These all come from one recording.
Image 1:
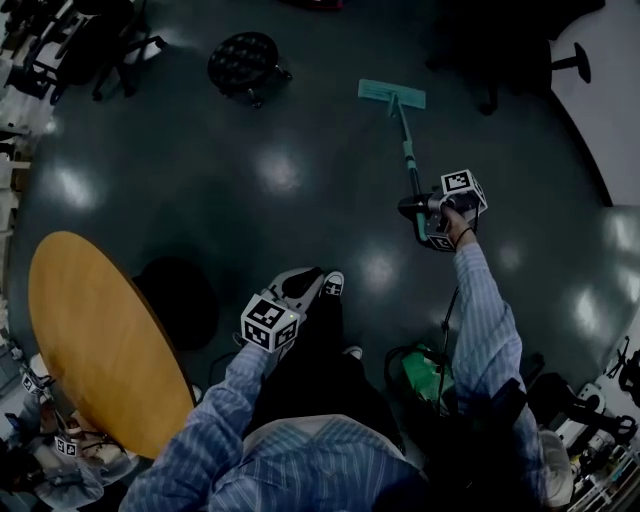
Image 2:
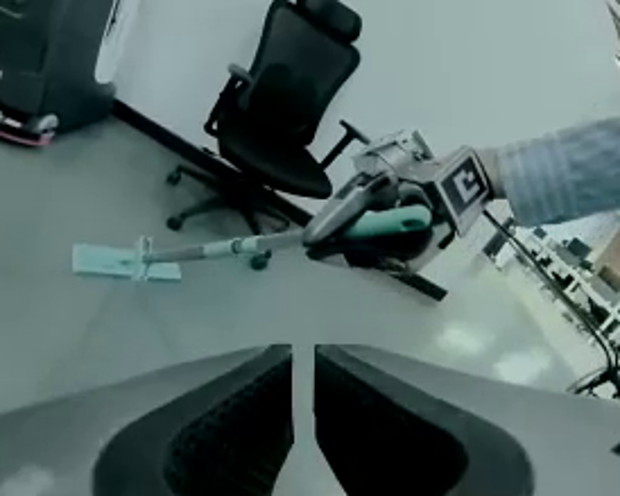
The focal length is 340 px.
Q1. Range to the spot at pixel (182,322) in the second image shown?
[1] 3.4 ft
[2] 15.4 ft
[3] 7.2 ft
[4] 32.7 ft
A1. 1

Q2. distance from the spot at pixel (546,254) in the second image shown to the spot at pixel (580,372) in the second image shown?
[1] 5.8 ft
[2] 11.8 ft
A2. 2

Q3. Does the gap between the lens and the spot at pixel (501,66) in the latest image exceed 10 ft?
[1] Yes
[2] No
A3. 2

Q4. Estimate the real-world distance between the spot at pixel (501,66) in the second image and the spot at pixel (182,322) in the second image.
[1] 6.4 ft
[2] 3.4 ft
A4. 1

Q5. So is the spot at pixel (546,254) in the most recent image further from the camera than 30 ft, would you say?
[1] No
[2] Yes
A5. 1

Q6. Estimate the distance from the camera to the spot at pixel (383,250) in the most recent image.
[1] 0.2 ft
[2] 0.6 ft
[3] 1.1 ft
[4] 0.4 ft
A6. 3

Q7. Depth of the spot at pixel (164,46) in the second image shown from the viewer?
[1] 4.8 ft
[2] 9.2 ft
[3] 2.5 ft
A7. 1

